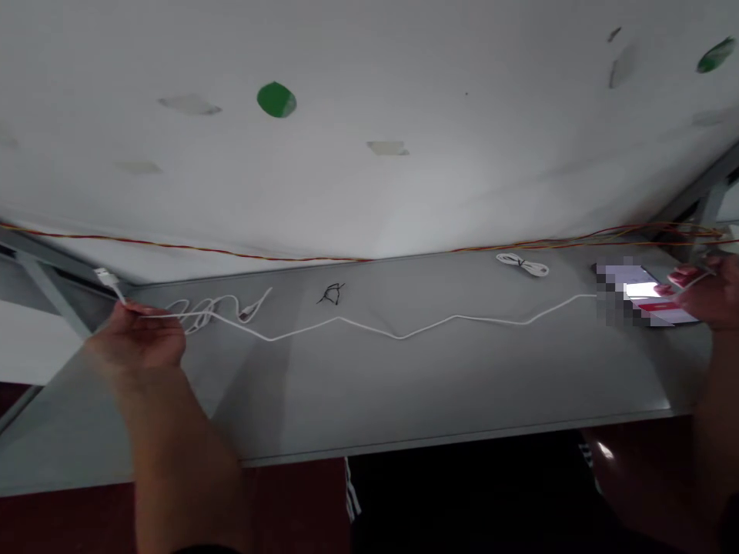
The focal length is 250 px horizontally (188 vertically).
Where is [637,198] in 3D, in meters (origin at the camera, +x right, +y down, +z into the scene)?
(0.489, -0.192, 0.374)

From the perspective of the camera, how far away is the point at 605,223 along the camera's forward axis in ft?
1.39

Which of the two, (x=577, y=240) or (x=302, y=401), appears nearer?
(x=302, y=401)

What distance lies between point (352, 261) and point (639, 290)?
0.52 m

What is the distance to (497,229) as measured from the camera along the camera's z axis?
0.47 m

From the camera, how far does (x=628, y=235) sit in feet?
1.46

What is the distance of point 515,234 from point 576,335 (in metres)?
0.28

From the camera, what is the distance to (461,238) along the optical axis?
0.48 m

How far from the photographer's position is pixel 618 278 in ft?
1.21

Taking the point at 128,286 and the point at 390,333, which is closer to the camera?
the point at 390,333

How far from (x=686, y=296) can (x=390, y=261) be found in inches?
18.69

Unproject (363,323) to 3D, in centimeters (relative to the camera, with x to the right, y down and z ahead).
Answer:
(-0.7, 10.3, 41.8)

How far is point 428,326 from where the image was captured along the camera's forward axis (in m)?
0.39

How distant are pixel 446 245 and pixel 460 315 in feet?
0.66

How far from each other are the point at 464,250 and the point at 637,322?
1.087ft

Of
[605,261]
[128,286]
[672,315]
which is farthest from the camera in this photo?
[128,286]

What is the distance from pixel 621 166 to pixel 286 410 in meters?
0.71

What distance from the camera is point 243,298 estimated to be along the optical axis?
52.7 cm

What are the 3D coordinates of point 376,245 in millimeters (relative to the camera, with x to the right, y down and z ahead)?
(16, -84, 495)

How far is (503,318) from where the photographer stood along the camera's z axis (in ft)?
1.20

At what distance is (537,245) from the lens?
1.513 feet

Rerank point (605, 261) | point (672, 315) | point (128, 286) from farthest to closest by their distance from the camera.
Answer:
point (128, 286)
point (605, 261)
point (672, 315)

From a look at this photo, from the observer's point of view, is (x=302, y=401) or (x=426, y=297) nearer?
(x=302, y=401)
